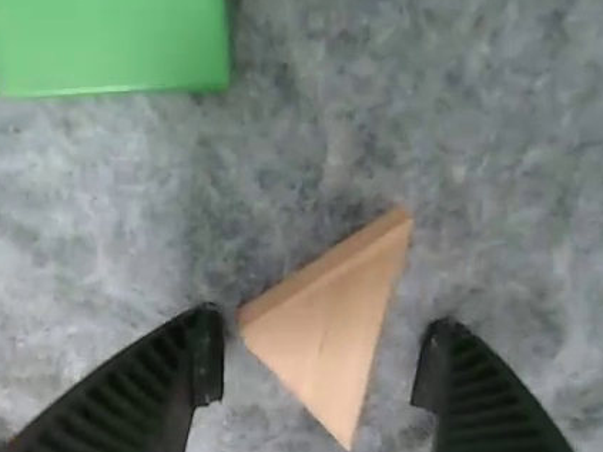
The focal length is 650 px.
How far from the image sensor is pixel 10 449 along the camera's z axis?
85 mm

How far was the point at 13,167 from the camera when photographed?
10.9cm

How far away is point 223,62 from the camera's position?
95mm

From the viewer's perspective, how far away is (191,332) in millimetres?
112

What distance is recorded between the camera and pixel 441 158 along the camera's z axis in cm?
10.9

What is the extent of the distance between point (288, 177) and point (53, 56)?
42mm

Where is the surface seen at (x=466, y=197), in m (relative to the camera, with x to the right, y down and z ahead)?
(0.028, -0.005, 0.112)

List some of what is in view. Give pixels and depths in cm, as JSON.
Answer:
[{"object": "tan wooden triangle", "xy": [330, 307], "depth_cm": 11.2}]

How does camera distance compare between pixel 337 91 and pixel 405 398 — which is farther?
pixel 405 398

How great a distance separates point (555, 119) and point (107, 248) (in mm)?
79

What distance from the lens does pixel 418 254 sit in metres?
0.116

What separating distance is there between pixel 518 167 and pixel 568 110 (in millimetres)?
11

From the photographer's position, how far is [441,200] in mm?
112

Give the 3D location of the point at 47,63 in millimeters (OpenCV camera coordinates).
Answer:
(-38, -24, 94)

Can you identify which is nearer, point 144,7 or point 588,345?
point 144,7

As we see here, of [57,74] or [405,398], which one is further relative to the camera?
[405,398]

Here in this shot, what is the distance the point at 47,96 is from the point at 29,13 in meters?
0.012

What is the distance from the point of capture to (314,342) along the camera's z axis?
0.375 ft
